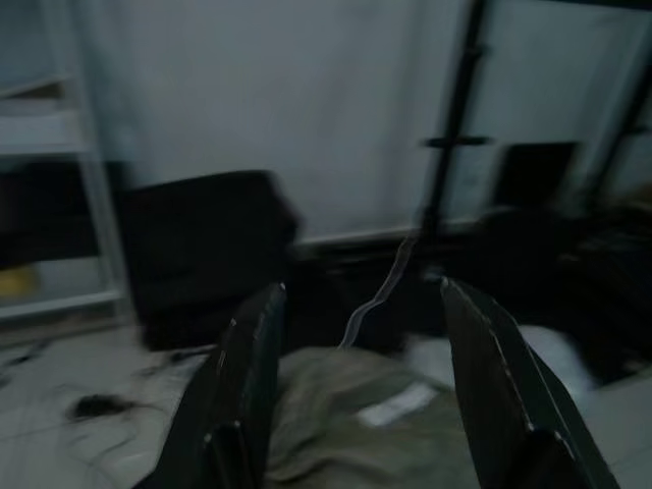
[request] closest to cam between the spot at column 284, row 444 and the spot at column 530, row 373?
[reply] the spot at column 530, row 373
[request] Based on this photo, what's the distance between the spot at column 91, row 107 and the spot at column 110, row 460? Measure in centimeters.
[reply] 90.6 cm
[request] Guess how far the spot at column 99, row 172 is from the lens. Measure in centimeters.
[reply] 98.4 cm
[request] Now find how far the spot at column 530, row 373 is from the spot at column 99, row 172. Measure in centimeters.
[reply] 109.9 cm
[request] Which one is deeper in the image, the spot at column 91, row 107 or the spot at column 218, row 348?
[reply] the spot at column 91, row 107
[request] What depth does the camera see the spot at column 533, row 381 at? Measure in centimeters.
[reply] 7.2 cm
[request] At what distance from the camera does the spot at column 110, row 460 appear? Measure in centimeters.
[reply] 90.8 cm
[request] What's the straight distance from the spot at column 284, row 444 over to the spot at column 533, row 381? Measure in centimeters.
[reply] 54.6 cm
